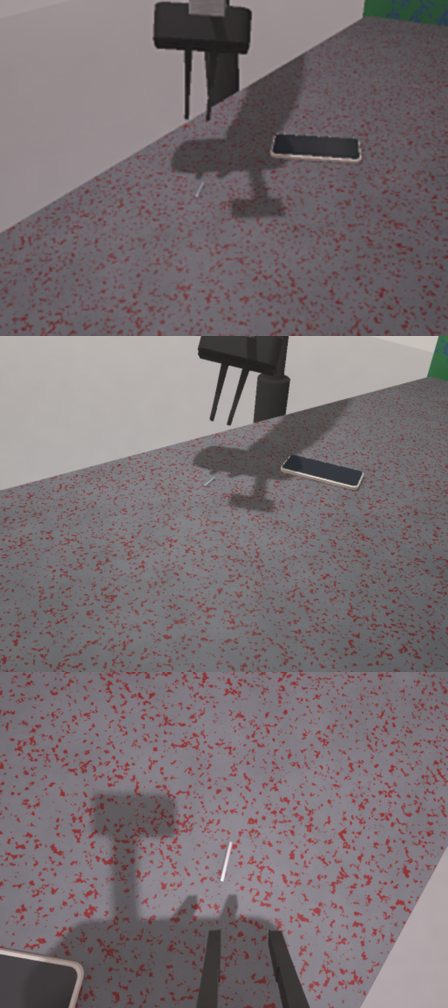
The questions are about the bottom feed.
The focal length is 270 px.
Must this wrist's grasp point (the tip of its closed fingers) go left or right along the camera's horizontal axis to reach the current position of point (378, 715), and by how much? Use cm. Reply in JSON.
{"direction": "right", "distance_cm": 15.5}

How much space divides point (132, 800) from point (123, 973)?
0.14 metres

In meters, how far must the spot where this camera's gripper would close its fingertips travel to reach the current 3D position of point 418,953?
1.17

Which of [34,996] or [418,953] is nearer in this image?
[34,996]

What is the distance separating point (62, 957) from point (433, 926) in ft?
4.12

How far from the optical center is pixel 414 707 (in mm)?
300

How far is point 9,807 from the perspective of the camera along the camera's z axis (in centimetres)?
23.2

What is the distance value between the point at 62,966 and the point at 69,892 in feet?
0.18

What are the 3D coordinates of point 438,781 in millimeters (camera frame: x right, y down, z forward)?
(223, -61, 282)

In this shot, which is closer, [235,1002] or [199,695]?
[235,1002]

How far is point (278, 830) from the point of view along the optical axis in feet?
0.83

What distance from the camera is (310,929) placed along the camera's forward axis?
23.5cm

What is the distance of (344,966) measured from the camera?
231mm

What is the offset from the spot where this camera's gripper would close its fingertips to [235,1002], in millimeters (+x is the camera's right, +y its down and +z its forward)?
(-1, 79, 75)

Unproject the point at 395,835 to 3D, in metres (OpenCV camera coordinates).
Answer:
(0.166, -0.004, 0.263)

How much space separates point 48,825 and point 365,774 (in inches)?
11.86

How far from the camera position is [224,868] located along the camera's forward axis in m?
0.23

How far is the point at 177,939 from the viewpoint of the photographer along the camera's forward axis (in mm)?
222

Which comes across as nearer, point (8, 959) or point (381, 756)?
point (8, 959)

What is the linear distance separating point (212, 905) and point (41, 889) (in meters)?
0.14

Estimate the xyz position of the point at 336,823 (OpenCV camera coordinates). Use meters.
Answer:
(0.107, -0.016, 0.260)

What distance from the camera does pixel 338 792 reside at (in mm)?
267

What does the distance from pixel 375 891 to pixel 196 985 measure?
0.583 feet

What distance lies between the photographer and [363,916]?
242 mm

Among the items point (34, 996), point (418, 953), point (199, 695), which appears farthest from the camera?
point (418, 953)

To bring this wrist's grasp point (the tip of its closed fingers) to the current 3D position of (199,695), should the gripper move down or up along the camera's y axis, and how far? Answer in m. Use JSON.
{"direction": "up", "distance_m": 0.197}

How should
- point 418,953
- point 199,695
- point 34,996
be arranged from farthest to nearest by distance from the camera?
point 418,953
point 199,695
point 34,996
